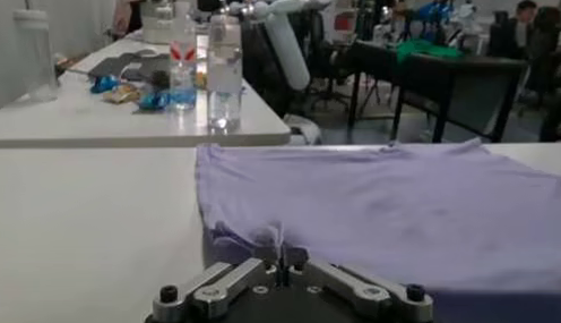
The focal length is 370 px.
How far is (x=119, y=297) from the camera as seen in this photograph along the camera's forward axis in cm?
31.0

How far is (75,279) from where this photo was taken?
0.325 metres

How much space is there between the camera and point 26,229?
1.273 ft

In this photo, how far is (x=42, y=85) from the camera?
2.695ft

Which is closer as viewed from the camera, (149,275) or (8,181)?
(149,275)

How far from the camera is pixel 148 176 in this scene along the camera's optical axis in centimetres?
53.2

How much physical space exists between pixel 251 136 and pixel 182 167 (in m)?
0.182

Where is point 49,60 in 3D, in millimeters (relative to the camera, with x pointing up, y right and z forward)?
(233, -538, 826)

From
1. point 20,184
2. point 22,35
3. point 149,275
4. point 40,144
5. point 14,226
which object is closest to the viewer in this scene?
point 149,275

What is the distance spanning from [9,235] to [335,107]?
3676mm

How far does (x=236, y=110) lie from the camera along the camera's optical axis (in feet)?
2.347

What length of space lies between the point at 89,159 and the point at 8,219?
0.185m

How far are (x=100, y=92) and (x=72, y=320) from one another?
2.650ft

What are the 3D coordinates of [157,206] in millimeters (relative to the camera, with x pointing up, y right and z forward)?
(-56, -153, 455)

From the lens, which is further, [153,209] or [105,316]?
[153,209]

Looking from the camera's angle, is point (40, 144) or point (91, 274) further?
point (40, 144)

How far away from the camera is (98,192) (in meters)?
0.478

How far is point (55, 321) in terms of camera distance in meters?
0.281

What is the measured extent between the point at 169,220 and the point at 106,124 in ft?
1.337

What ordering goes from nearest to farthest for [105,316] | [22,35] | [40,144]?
[105,316] < [40,144] < [22,35]

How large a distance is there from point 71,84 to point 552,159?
1188 millimetres

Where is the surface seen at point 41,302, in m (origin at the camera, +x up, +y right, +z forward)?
(-0.117, -0.200, 0.298)

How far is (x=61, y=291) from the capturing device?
12.21 inches
